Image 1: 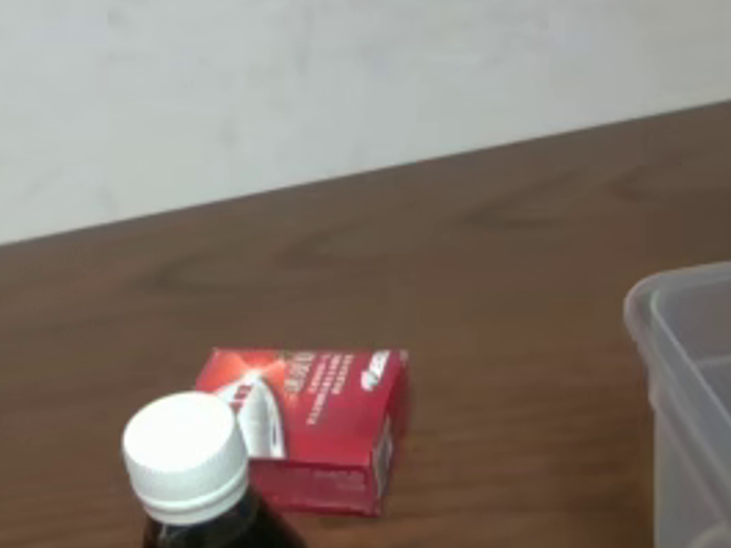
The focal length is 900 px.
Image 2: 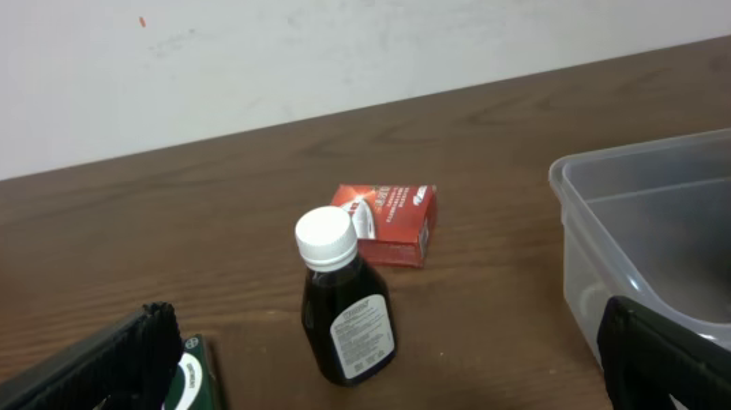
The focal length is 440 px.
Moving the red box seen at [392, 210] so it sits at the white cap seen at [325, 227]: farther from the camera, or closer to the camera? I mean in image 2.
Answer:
closer
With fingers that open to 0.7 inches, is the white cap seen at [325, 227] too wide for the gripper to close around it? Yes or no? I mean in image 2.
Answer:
yes
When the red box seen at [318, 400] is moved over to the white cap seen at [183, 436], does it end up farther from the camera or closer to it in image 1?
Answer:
closer
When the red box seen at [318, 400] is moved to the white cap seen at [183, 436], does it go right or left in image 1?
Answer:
left
